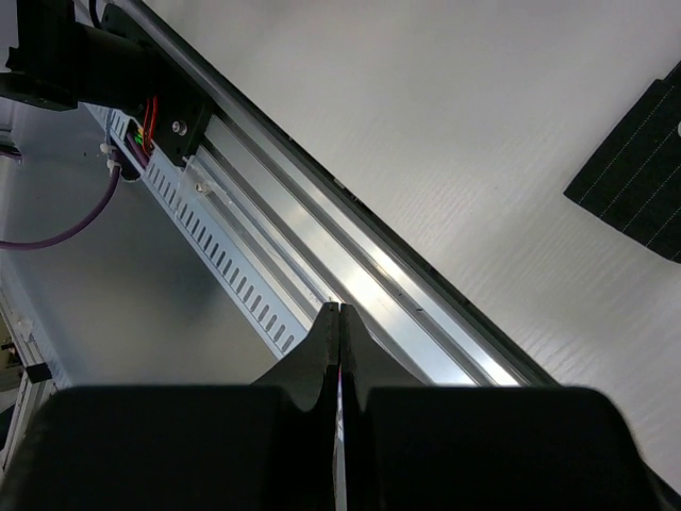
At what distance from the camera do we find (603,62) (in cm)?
19.2

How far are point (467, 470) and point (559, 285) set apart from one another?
20.4cm

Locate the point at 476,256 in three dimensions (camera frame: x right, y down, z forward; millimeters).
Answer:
(73, -2, 232)

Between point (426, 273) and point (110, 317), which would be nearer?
point (426, 273)

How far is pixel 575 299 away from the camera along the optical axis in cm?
20.6

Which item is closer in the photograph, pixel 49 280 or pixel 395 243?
pixel 395 243

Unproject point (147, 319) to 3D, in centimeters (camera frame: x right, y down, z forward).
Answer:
(-20.7, 6.3, 43.5)

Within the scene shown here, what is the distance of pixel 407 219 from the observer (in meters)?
0.255

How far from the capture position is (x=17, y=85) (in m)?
0.293

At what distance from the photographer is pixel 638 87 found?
0.606 ft

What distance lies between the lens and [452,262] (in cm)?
24.0

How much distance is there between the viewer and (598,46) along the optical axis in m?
0.192

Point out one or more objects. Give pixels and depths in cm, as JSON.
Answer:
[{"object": "rail", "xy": [351, 245], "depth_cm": 28.0}]

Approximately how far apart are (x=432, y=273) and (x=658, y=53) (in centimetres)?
14.8

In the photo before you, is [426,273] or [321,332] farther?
[426,273]

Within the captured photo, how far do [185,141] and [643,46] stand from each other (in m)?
0.322

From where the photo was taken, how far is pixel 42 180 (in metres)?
0.566

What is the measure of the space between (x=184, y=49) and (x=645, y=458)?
0.439 metres
